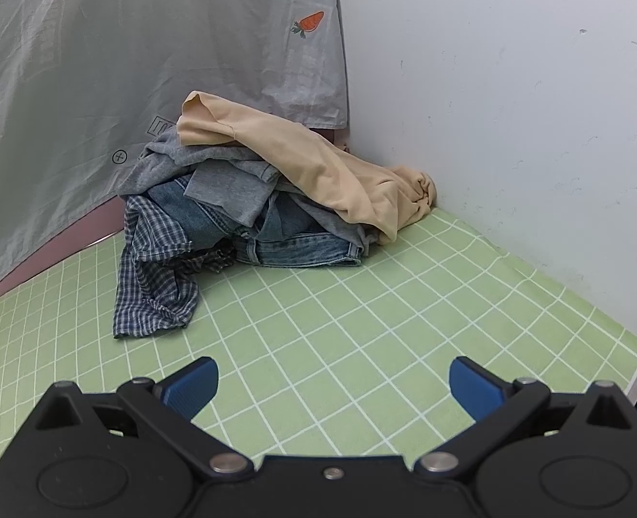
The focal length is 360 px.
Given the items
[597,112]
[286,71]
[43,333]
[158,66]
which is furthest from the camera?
[286,71]

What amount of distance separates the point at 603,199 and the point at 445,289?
203 millimetres

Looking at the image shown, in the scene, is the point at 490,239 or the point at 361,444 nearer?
the point at 361,444

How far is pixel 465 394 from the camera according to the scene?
0.108m

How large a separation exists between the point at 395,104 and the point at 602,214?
339 mm

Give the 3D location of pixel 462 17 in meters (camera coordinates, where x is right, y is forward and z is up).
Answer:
(0.162, 0.324, 0.282)

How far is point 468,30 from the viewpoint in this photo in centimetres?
32.5

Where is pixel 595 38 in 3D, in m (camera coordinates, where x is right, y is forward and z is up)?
(0.243, 0.203, 0.201)

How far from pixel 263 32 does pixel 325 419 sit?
0.622 metres

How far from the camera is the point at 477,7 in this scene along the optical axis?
0.977 ft

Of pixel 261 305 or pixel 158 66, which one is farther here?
pixel 158 66

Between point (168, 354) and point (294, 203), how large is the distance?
0.230 meters

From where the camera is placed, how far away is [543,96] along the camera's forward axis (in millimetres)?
286

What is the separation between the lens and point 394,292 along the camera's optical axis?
0.390 metres

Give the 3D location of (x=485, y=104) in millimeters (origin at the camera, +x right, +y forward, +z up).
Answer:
(191, 359, 182)

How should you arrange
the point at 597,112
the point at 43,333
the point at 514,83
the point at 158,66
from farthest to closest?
the point at 158,66
the point at 43,333
the point at 514,83
the point at 597,112

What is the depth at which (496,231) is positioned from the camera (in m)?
0.427

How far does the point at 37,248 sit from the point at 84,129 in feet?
0.780

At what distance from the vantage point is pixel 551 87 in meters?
0.272

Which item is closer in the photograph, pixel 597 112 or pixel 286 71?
pixel 597 112

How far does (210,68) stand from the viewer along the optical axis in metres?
0.561

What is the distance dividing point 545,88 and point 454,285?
0.241m

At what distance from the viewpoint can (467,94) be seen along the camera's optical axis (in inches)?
14.79
